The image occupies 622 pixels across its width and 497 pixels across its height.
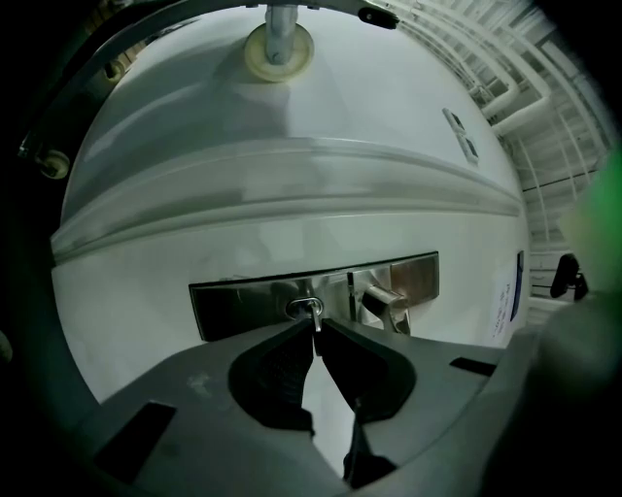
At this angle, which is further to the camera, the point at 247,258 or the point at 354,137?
the point at 354,137

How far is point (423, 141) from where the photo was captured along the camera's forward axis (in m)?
0.217

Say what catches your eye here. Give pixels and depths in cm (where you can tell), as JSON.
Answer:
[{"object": "small metal key", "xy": [314, 317]}, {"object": "steel lock plate", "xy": [243, 303], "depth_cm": 13.2}, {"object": "lever handle", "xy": [384, 303], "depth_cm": 11.0}]

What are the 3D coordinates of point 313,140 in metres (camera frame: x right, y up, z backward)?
(-0.001, 0.141, -0.170)

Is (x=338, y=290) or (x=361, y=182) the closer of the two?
(x=338, y=290)

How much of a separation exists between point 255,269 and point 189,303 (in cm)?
9.1

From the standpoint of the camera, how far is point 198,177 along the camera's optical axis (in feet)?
0.473

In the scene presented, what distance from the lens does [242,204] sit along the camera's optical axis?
15.1cm

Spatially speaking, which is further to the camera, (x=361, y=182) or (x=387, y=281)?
(x=361, y=182)

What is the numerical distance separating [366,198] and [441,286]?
18.2 centimetres

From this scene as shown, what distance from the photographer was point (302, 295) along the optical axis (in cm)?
13.9

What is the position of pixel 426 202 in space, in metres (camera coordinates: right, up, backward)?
(0.174, 0.069, -0.191)

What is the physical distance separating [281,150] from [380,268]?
0.600ft

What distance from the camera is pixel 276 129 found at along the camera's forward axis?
174 mm

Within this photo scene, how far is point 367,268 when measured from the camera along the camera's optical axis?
150 millimetres

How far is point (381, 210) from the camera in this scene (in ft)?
0.566

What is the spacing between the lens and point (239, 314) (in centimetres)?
13.2

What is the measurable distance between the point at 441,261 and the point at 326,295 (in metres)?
0.191
